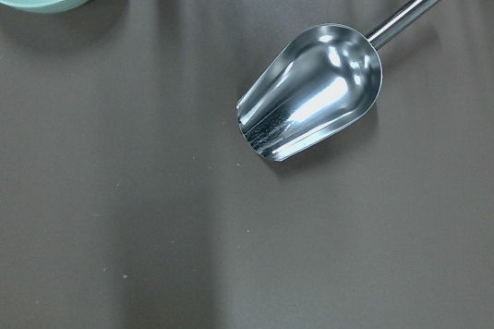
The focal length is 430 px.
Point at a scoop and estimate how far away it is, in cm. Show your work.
Location: (314, 90)
Edge pixels: (318, 25), (376, 99)
Apparent span = sqrt((376 - 318)^2 + (99 - 25)^2) = 94 px
Physical span ≈ 8.9 cm
Depth = focal length * physical span / apparent span = 430 * 8.9 / 94 = 40.7 cm
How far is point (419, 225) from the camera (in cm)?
41.3
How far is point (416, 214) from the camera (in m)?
0.415
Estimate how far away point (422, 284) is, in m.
0.403
